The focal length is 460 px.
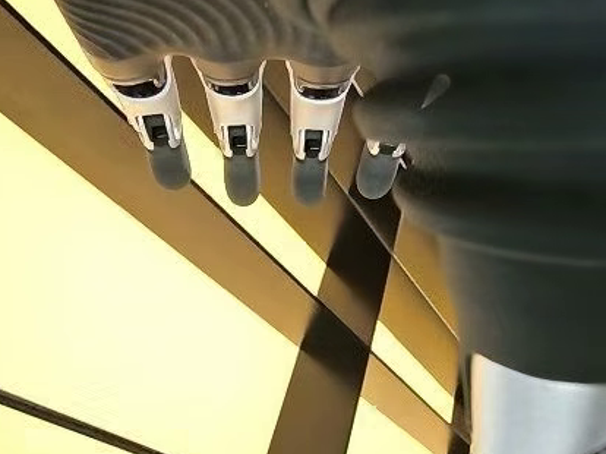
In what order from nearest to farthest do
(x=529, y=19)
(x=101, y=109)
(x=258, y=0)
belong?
(x=529, y=19) → (x=258, y=0) → (x=101, y=109)

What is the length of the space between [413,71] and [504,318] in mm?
44

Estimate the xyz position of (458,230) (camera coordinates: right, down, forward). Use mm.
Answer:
(24, 1, 75)

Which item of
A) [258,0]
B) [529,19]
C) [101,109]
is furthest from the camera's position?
[101,109]

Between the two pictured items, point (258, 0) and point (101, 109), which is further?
point (101, 109)

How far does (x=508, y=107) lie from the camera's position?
62 millimetres

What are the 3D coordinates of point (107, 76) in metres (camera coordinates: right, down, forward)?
(-0.049, -0.037, 0.119)

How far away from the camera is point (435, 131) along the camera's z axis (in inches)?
2.71

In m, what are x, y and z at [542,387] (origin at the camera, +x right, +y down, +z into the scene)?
(0.045, 0.030, 0.086)

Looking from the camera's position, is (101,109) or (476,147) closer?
(476,147)

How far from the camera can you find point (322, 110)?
0.16 m

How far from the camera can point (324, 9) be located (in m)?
0.07

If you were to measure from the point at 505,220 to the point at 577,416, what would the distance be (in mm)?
47

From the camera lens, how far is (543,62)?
0.188 feet

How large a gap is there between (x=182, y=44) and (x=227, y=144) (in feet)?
0.26

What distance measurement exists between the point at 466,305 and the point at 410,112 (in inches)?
1.50

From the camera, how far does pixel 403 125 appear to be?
7.2 cm

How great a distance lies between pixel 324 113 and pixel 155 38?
0.08 metres

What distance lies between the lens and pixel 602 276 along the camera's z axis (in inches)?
2.74

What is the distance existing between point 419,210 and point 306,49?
0.126 ft

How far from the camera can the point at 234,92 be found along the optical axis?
15.3cm

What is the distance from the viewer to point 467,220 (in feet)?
0.24

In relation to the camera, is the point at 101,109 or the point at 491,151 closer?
the point at 491,151
